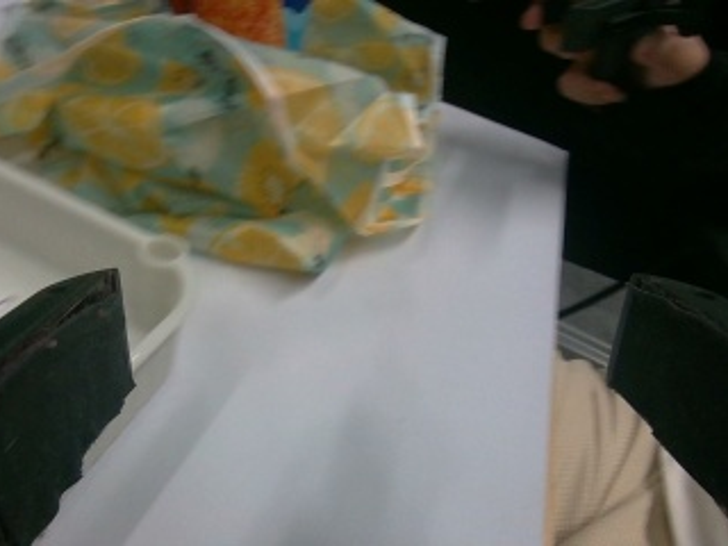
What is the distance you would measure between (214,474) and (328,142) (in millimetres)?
132

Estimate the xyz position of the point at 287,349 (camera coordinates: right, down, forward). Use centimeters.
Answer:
(-3.1, 3.1, 20.0)

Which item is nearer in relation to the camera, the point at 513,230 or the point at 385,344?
the point at 385,344

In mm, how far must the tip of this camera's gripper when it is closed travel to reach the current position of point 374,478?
85

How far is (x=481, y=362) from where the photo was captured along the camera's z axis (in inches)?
9.00

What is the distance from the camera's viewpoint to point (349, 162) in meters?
0.213

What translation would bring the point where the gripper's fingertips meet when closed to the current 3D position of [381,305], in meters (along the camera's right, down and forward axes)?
(0.008, 0.008, 0.123)

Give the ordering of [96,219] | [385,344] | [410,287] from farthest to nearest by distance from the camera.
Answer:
1. [410,287]
2. [385,344]
3. [96,219]

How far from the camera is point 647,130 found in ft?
1.299

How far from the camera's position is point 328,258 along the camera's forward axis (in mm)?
229

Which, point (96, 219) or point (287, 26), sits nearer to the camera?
point (96, 219)

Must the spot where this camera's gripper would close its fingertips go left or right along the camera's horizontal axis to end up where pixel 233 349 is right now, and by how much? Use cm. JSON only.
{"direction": "left", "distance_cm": 5.2}

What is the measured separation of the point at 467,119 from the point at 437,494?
1.233 ft

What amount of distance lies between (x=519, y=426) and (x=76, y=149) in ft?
0.729

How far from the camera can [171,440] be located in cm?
15.6

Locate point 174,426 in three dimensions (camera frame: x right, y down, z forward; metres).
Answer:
(-0.064, 0.051, 0.160)

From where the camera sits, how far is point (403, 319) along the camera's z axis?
0.234 metres

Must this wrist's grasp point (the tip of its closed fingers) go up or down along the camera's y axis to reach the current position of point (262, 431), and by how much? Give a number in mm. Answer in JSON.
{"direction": "down", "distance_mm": 47}

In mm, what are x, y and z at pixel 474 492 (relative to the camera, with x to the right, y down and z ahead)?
(39, 78, 178)

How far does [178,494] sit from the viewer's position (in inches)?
5.70

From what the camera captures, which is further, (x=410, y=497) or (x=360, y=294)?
(x=360, y=294)

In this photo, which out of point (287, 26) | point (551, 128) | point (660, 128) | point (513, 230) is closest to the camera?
point (287, 26)

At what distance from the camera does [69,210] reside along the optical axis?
16.8cm

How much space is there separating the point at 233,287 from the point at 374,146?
0.285 ft

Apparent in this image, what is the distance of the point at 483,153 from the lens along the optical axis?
41.5 cm

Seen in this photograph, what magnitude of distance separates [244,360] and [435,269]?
0.124 metres

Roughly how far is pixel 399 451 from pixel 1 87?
0.211 m
